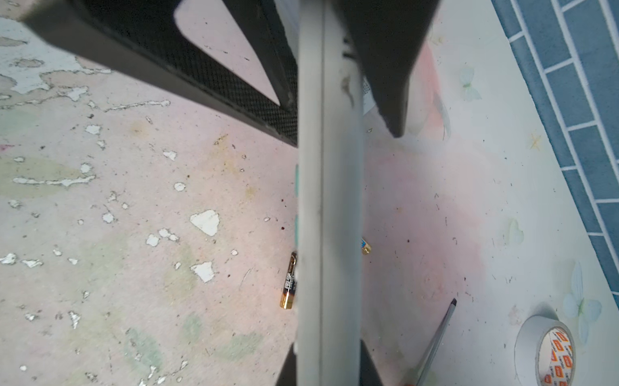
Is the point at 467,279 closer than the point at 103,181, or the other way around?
the point at 103,181

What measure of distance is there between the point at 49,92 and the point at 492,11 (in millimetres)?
495

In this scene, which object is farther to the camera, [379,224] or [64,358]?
[379,224]

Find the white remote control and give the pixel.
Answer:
[329, 197]

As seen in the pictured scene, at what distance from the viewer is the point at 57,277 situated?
185mm

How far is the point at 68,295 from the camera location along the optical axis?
186 mm

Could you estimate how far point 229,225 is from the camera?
8.84 inches

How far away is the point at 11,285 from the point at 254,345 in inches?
6.25

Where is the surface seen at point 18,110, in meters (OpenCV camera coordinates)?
(-0.184, -0.049, 0.186)

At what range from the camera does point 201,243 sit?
21.6 centimetres

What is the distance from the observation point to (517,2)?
0.381 metres

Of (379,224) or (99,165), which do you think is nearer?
(99,165)

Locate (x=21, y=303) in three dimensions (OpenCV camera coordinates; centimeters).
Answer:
(-17.7, 6.4, 17.8)

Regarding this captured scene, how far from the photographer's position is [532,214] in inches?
14.58

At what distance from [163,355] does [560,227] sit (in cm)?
52.7

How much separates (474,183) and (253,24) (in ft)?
1.091

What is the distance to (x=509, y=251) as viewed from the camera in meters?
0.346

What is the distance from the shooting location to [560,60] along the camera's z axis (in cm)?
37.3
